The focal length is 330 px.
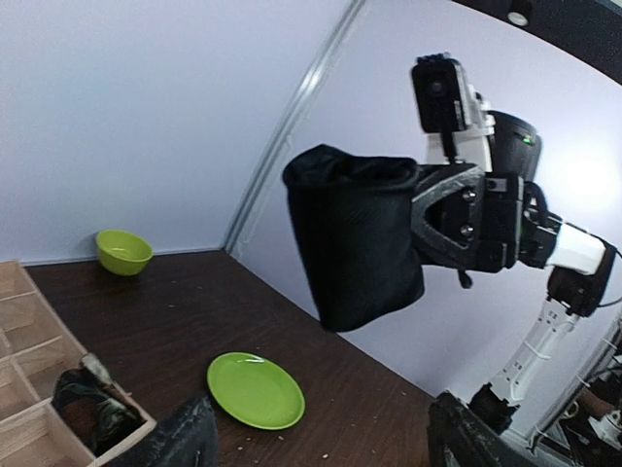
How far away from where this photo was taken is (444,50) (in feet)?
2.315

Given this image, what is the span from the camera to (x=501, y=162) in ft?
0.796

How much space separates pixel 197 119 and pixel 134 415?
1.855ft

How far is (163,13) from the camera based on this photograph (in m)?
0.411

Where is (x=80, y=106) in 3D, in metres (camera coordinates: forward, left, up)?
(0.385, 0.371, 0.212)

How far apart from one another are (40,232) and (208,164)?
0.405m

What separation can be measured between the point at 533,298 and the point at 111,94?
937mm

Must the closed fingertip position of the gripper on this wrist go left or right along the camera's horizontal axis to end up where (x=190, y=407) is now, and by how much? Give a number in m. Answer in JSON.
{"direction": "left", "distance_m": 0.038}

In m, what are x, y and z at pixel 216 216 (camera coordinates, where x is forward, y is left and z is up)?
(0.842, 0.275, 0.072)

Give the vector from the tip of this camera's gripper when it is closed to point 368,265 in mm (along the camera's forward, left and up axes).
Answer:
(29, -17, 45)

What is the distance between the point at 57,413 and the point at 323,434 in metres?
0.359

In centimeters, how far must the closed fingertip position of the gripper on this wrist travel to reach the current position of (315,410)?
44.0

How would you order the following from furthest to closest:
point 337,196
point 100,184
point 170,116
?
point 170,116 → point 100,184 → point 337,196

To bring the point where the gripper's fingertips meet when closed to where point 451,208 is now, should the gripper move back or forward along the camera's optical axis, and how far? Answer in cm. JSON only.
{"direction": "forward", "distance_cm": 9.4}

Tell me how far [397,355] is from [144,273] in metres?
0.621

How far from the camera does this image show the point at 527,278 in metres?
0.646

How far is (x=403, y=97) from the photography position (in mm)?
758

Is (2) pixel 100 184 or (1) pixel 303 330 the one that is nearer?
(2) pixel 100 184

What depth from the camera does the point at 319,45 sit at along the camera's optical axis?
0.805 m

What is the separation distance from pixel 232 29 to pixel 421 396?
2.898ft

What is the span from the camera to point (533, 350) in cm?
44.3

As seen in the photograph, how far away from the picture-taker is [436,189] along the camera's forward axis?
0.533 feet

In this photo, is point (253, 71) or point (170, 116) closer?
point (170, 116)

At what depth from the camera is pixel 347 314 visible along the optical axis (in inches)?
5.07

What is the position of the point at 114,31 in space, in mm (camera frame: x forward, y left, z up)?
(362, 315, 324)

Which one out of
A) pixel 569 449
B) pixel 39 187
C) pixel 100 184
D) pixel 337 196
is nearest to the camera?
pixel 337 196

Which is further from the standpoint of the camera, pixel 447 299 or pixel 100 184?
pixel 447 299
